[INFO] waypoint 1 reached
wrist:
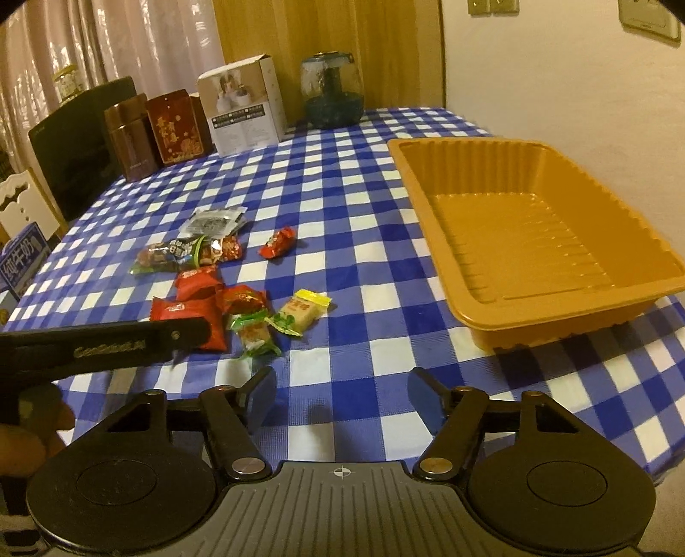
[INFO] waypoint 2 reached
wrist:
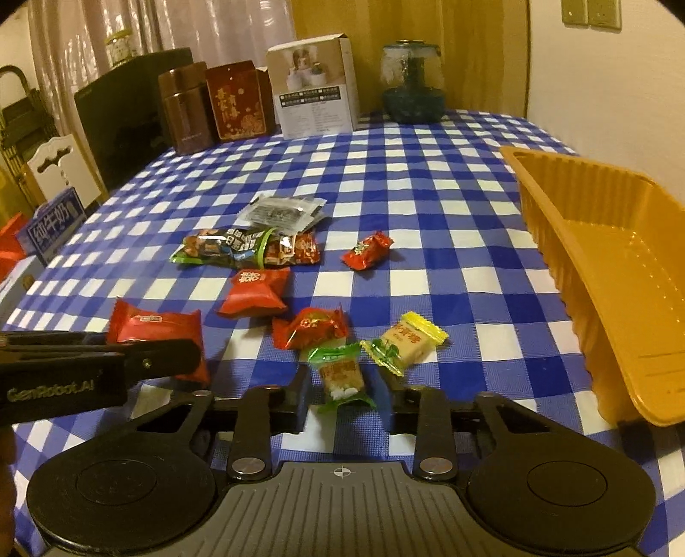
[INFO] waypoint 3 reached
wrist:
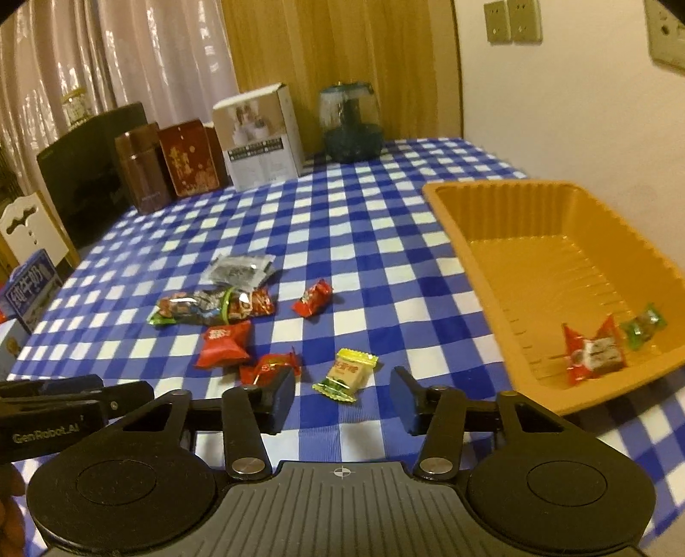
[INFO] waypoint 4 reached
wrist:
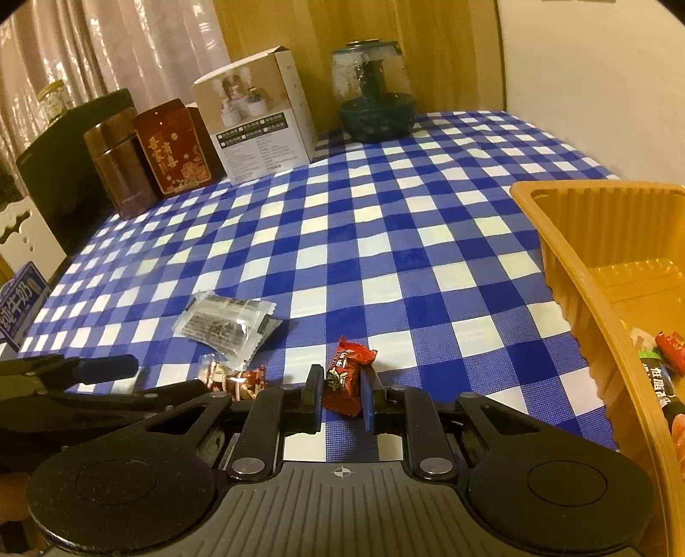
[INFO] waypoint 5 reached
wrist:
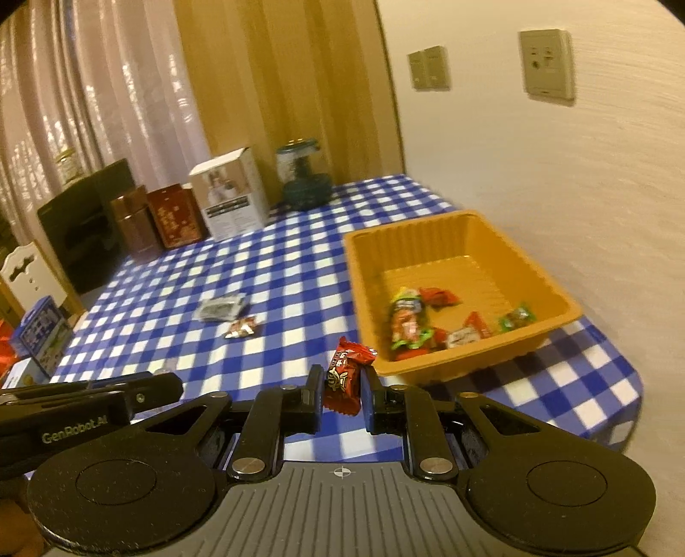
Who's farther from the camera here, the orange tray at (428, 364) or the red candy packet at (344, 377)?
The orange tray is further.

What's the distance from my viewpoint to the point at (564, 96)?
Close to 9.3 in.

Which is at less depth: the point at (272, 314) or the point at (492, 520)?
Going with the point at (492, 520).

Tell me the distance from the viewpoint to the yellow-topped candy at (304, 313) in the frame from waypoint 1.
It's about 9.1 in away.

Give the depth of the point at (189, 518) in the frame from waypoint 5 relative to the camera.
It's 1.6 in away.

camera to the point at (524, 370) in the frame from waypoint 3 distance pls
5.4 in, roughly.

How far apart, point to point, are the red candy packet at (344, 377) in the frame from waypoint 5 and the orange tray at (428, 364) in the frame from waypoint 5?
Just about 5.1 in.

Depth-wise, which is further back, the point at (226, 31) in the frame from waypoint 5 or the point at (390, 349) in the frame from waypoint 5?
The point at (226, 31) in the frame from waypoint 5 is farther.

